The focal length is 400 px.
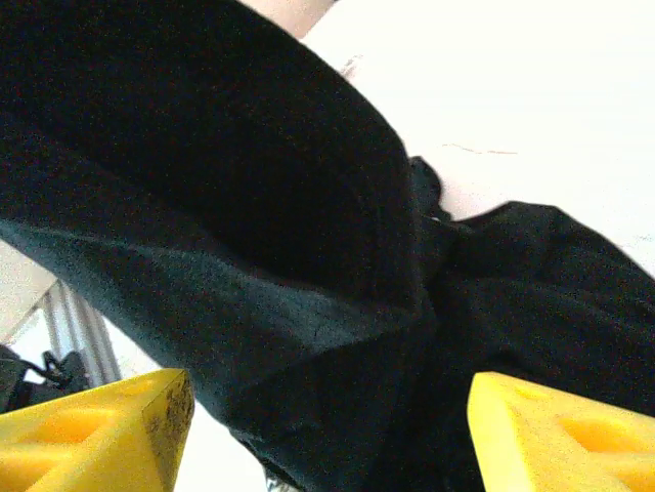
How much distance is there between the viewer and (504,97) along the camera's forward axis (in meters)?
0.373

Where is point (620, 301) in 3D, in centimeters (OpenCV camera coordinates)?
(15.9, 3.0, 21.4)

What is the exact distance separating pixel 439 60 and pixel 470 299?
1.065 feet

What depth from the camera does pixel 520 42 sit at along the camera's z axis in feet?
1.311

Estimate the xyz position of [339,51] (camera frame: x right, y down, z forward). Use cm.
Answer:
(2.0, -27.5, 56.7)

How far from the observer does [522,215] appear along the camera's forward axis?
0.903ft

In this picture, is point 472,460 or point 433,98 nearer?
point 472,460

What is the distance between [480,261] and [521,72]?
22.8cm

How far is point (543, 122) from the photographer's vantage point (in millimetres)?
336

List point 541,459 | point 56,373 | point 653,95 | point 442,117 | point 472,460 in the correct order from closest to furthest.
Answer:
point 541,459 → point 472,460 → point 653,95 → point 442,117 → point 56,373

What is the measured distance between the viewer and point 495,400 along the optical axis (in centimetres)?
8.0

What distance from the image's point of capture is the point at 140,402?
7.4 cm

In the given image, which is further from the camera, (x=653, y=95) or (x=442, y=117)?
(x=442, y=117)

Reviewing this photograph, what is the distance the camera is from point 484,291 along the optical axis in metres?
0.240

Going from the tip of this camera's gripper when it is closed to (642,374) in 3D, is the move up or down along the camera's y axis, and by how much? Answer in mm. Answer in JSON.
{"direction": "down", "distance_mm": 29}

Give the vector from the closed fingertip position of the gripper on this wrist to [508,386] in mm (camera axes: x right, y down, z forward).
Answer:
(36, -5, -13)

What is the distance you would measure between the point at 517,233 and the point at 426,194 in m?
0.088

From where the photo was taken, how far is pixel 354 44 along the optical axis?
57.4cm

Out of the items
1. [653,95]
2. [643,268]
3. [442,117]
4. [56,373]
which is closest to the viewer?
[643,268]

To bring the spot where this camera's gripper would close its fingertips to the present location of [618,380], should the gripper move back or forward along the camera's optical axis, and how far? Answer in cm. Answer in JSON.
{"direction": "forward", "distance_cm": 10.5}

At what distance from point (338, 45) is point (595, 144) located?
0.409m

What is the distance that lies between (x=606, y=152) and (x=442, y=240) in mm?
150

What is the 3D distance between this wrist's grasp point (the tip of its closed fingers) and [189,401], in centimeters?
3.4

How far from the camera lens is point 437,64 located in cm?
45.1

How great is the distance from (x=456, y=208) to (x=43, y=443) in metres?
0.322

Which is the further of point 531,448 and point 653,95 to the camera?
point 653,95

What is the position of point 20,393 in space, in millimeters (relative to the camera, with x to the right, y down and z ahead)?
(-313, 151, 409)
